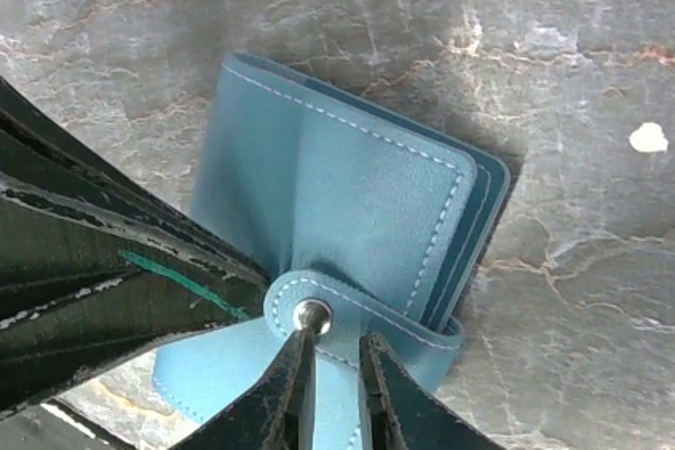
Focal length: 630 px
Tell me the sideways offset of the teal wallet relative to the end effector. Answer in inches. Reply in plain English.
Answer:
The left-right offset of the teal wallet with respect to the end effector is 0.3 inches to the right.
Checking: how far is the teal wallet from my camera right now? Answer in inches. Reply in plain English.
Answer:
As far as I can tell, the teal wallet is 5.7 inches from the camera.
